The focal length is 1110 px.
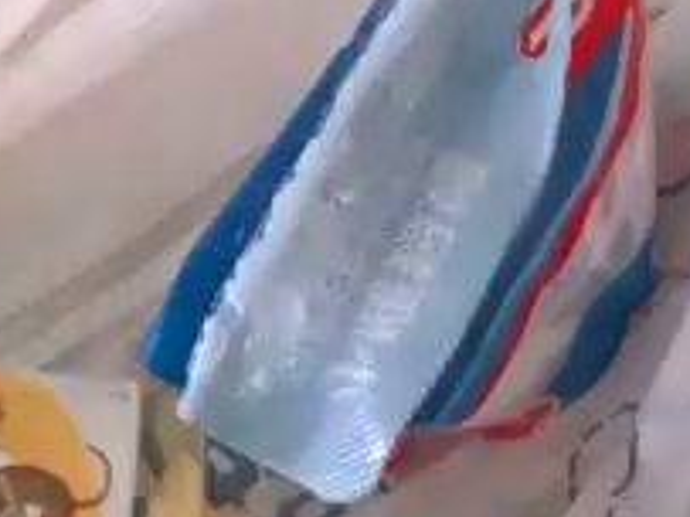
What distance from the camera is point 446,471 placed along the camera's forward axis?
26.8 centimetres

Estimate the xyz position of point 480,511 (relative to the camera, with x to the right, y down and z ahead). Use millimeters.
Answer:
(30, 57, 259)

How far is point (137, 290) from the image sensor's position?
0.975ft

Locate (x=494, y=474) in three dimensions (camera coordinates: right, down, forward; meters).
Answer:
(0.033, 0.049, 0.263)

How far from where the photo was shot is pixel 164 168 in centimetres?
29.4

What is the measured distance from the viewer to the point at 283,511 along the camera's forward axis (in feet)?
0.893

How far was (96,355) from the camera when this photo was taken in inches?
11.45

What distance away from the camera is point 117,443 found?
0.858 ft

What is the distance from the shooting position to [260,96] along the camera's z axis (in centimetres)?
29.4

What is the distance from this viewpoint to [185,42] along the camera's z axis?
0.283 m

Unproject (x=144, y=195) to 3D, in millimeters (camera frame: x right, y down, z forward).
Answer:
(-54, -17, 295)

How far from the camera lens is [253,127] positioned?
0.973 ft
